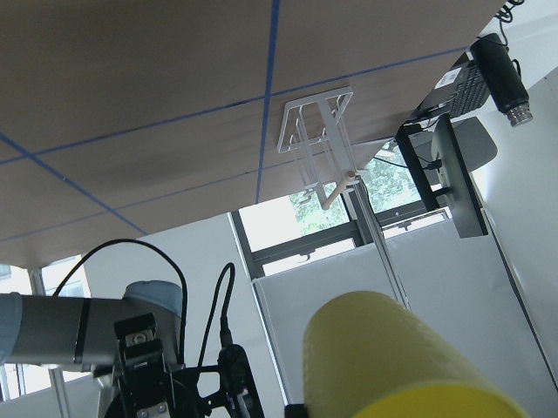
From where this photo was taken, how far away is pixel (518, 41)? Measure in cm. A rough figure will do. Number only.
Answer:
107
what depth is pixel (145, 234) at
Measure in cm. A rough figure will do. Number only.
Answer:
138
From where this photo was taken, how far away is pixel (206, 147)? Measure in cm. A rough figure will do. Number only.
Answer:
83
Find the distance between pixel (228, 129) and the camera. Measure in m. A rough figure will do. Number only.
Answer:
0.78
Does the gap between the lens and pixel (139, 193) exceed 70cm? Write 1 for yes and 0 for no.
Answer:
1
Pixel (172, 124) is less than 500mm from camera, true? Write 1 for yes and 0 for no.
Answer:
0
